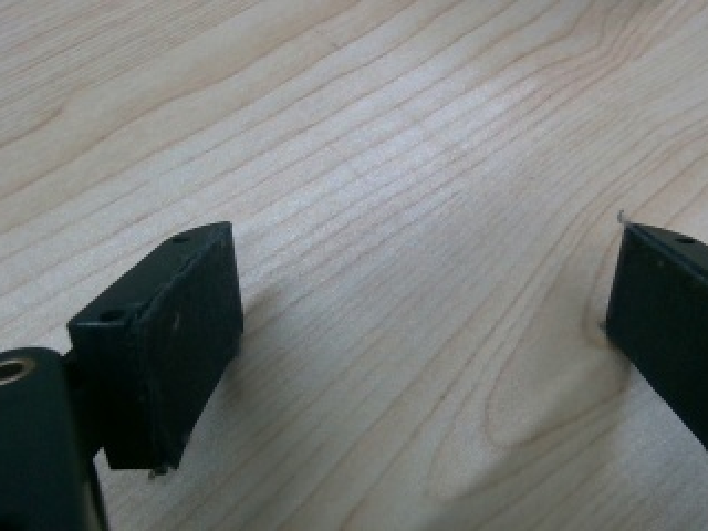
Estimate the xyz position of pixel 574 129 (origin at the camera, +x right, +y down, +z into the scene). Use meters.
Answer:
(0.057, -0.035, 0.120)

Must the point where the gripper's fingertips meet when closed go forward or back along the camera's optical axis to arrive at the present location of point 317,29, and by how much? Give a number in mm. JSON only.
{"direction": "forward", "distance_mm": 29}

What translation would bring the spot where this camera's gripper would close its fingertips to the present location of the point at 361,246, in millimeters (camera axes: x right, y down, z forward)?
(-17, -6, 0)

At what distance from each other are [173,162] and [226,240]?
4.6cm

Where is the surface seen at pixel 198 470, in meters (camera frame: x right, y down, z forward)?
(-0.030, 0.040, 0.096)

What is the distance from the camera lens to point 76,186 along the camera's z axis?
12.3 centimetres

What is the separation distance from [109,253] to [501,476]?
0.098 meters

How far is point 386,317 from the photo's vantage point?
104mm

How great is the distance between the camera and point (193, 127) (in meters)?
0.128

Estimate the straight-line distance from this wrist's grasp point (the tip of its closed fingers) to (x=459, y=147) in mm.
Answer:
34

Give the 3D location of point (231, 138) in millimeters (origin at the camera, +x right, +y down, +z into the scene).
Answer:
(-31, -33, 126)

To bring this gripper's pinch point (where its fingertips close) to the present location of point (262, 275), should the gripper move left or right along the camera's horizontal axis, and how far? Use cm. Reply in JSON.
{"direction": "left", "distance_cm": 3.9}

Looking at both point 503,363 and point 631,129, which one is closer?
point 503,363

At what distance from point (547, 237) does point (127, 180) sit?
103 mm

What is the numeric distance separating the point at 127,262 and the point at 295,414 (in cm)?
5.3

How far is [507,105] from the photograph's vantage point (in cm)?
12.4

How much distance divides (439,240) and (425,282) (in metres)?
0.011

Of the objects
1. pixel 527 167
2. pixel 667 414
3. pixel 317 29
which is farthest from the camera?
pixel 317 29

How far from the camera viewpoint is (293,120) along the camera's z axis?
127 millimetres

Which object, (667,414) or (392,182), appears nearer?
(667,414)

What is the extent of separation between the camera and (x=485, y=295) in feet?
0.342

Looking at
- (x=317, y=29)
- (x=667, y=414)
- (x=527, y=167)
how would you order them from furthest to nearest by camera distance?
(x=317, y=29) > (x=527, y=167) > (x=667, y=414)

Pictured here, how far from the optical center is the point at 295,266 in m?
0.110

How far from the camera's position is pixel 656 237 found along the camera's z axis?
8.0 centimetres

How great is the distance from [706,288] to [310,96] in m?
0.102

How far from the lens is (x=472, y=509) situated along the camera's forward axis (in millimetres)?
89
